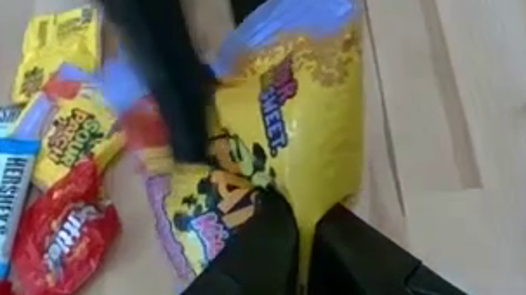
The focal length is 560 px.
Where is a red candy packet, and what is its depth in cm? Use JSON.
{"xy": [66, 235], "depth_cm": 33.3}
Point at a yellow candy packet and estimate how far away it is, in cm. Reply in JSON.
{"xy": [63, 33], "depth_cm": 42.3}
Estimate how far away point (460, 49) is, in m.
0.350
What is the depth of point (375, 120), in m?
0.340
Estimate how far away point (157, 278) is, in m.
0.324
